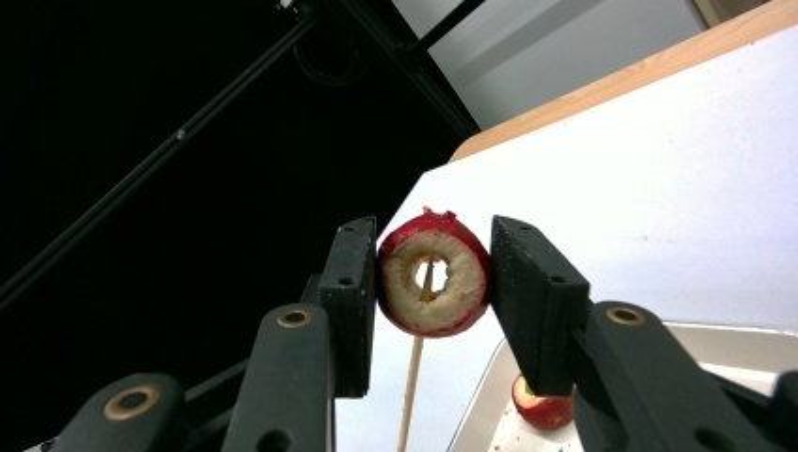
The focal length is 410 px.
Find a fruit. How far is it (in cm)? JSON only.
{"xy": [439, 313], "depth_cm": 8.5}
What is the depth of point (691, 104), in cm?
28.4
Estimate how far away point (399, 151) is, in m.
1.559
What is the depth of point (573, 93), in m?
0.478
